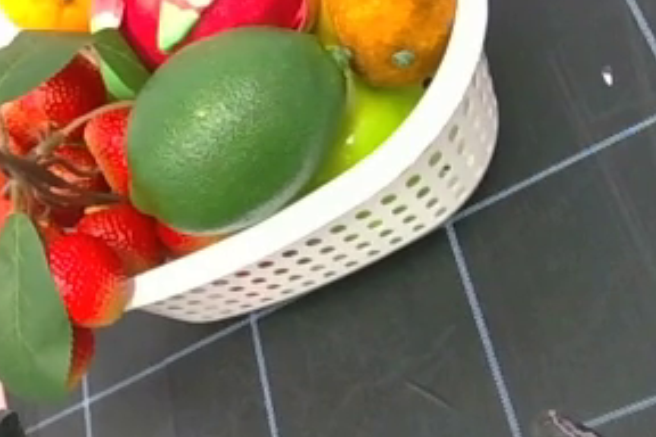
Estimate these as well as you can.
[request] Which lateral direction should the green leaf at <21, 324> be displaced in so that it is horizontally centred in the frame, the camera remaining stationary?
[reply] Right.
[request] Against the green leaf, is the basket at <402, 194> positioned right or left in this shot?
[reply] Right.
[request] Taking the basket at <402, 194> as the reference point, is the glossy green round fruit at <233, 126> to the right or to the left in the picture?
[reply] Left.
